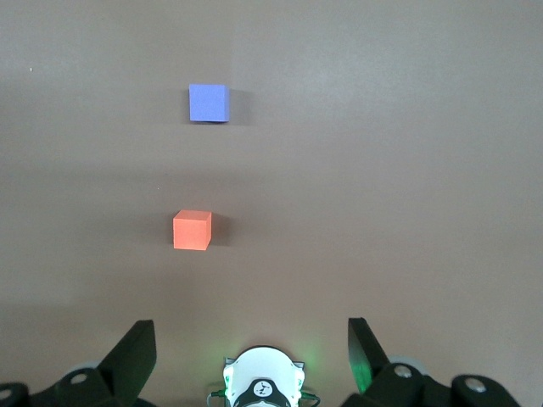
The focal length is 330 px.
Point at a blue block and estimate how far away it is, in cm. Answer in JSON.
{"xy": [209, 99], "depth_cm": 55.6}
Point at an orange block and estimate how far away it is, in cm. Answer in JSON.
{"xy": [191, 224], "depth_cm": 61.4}
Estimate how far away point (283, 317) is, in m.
0.736
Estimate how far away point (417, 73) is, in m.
0.594
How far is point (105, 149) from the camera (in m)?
0.641
